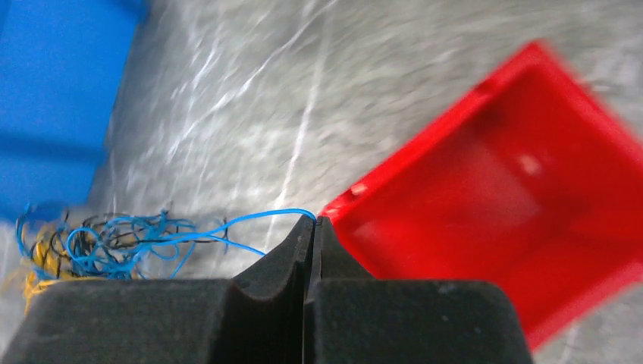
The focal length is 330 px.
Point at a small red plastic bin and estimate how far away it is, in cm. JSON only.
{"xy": [501, 204], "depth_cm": 23.5}
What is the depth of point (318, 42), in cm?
26.8
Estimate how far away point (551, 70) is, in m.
0.164
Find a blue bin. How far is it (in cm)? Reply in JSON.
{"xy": [65, 37], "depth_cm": 24.2}
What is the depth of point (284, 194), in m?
0.269
